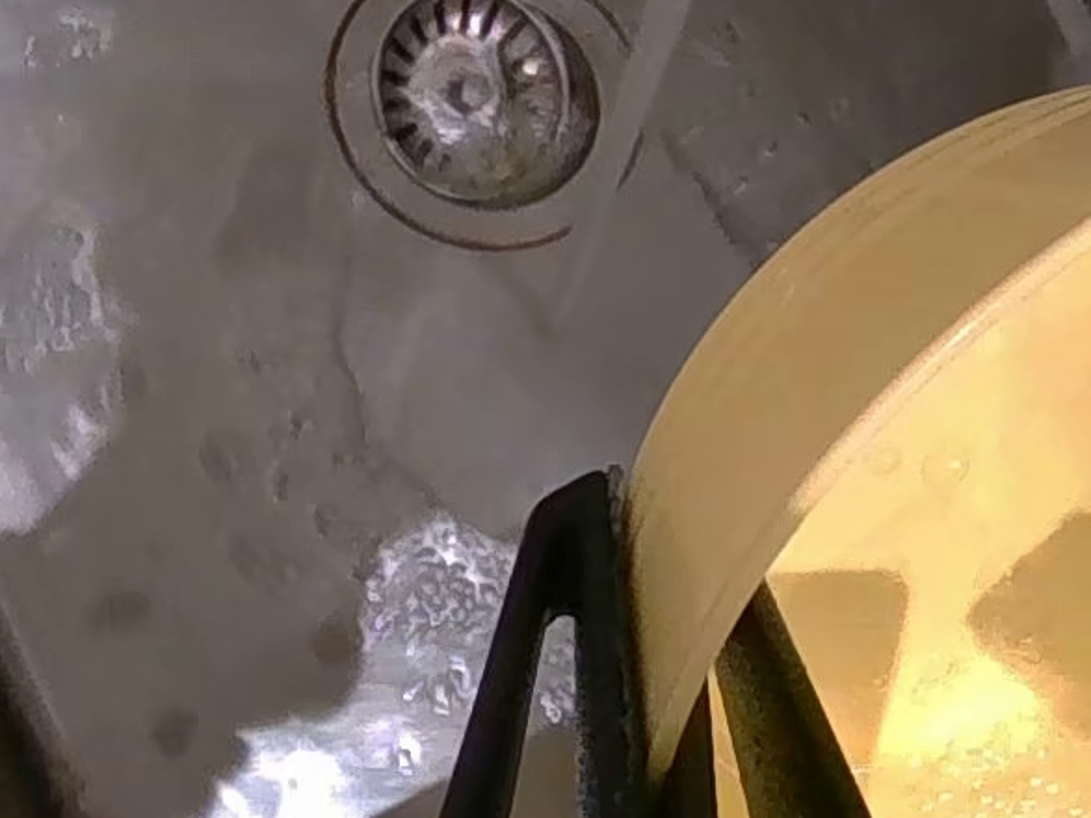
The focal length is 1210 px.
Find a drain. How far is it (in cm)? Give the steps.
Location: (474, 49)
Endpoints: (334, 49), (593, 134)
Apparent size = √((593 - 334)² + (134 - 49)²) = 273 px
Real size ≈ 10.0 cm
Depth = focal length · real size / apparent size = 1210 · 10.0 / 273 = 44.3 cm
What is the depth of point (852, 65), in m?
0.462
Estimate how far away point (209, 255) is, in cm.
42.8
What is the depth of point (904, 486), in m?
0.157
